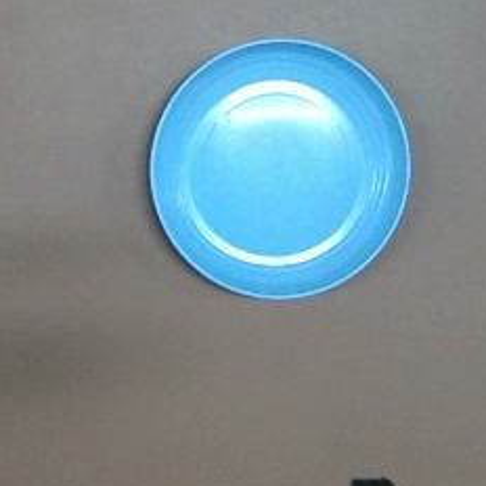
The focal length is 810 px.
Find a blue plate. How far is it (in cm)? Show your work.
Position in the image: (281, 147)
Edges: (151, 169), (409, 169)
Size in the image = 409 - 151 = 258 px
Real size ≈ 19.6 cm
Depth = focal length · real size / size in the image = 810 · 19.6 / 258 = 61.5 cm
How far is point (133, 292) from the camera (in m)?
0.642
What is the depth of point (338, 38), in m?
0.625
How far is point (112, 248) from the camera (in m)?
0.638
